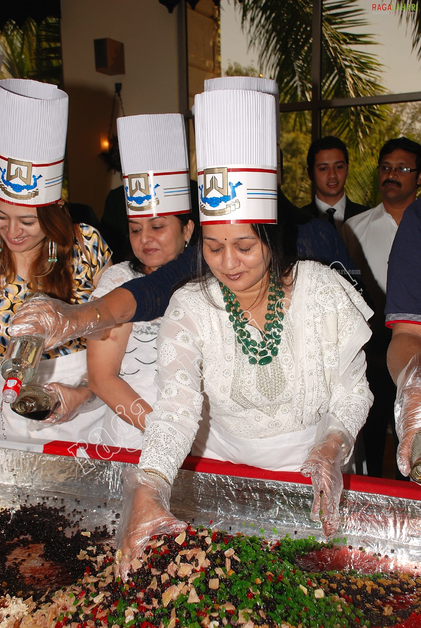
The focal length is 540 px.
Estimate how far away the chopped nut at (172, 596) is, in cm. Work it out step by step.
Edge pixels: (162, 603), (179, 589)
True span ≈ 4.4 cm
Span in the image = √((179 - 162)² + (603 - 589)²) = 22 px
Depth = focal length · true span / span in the image = 540 · 4.4 / 22 = 108.0 cm
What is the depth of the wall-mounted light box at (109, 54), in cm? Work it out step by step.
Edge pixels: (109, 38), (109, 75)
True span ≈ 32.1 cm
Span in the image = 75 - 38 = 37 px
Depth = focal length · true span / span in the image = 540 · 32.1 / 37 = 468.5 cm
